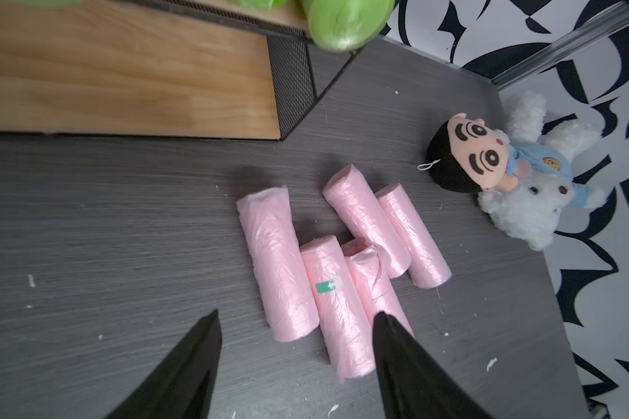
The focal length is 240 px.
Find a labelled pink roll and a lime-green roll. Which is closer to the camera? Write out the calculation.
Labelled pink roll: at (262, 207), depth ≈ 24.1 cm
Lime-green roll: at (348, 8), depth ≈ 13.0 cm
Comparison: 13.0 < 24.1
Answer: lime-green roll
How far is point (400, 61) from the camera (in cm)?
48.5
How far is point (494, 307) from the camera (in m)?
0.434
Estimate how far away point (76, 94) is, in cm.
22.2
